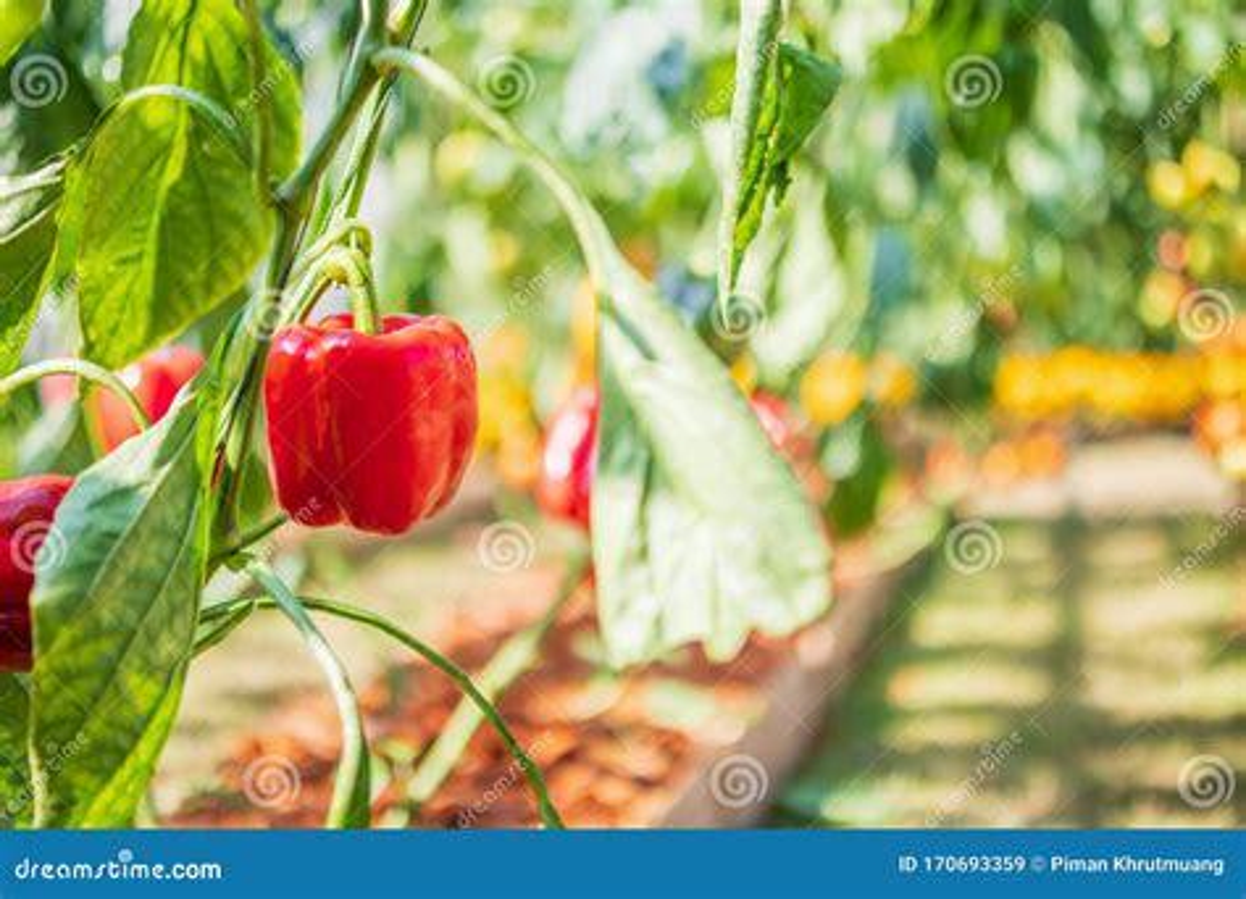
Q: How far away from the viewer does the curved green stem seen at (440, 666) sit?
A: The image puts the curved green stem seen at (440, 666) at a depth of 1.26 m.
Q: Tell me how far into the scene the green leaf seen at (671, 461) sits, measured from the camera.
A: In this image, the depth of the green leaf seen at (671, 461) is roughly 1.12 m.
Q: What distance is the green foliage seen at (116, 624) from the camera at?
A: The depth of the green foliage seen at (116, 624) is 1.12 m.
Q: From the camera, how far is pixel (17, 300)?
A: Seen from the camera, pixel (17, 300) lies at a depth of 1.29 m.
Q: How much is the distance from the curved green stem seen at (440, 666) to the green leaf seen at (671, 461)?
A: The Euclidean distance from the curved green stem seen at (440, 666) to the green leaf seen at (671, 461) measures 0.19 m.
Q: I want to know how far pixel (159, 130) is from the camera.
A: The image puts pixel (159, 130) at a depth of 1.29 m.
